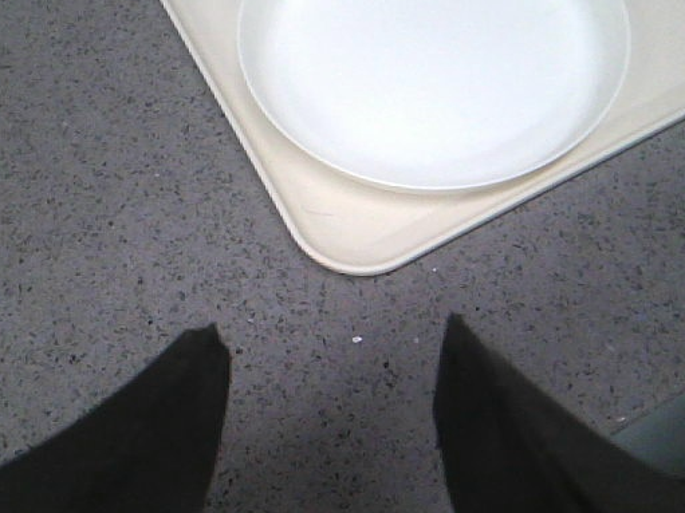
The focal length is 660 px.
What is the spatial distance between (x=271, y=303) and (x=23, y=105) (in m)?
0.168

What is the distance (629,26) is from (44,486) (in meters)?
0.320

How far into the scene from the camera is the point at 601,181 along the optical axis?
29.5cm

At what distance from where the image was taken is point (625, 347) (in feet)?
0.869

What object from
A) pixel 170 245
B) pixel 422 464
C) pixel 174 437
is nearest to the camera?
pixel 174 437

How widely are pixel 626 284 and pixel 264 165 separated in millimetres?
164

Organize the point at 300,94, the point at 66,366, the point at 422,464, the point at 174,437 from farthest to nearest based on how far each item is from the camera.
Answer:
the point at 300,94
the point at 66,366
the point at 422,464
the point at 174,437

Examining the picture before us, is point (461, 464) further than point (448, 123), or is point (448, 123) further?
point (448, 123)

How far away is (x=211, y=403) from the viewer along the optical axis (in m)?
0.116

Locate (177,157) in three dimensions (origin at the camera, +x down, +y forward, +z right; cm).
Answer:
(-4.7, 31.1, -7.9)

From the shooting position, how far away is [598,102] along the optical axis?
297 mm

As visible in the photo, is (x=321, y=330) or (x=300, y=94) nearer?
(x=321, y=330)

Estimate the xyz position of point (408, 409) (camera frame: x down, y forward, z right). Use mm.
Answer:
(59, 259, 25)

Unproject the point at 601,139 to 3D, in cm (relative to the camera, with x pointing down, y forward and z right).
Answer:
(-5.3, 30.1, 11.8)

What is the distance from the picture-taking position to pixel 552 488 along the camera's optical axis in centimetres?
7.8

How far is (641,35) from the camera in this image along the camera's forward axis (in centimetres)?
32.6

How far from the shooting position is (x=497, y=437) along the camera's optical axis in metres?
0.095

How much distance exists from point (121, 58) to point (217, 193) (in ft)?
0.327

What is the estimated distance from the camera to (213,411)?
0.118 m

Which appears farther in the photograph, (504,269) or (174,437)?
(504,269)

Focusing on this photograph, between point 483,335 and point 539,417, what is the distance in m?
0.182

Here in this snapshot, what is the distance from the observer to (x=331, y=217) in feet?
0.961
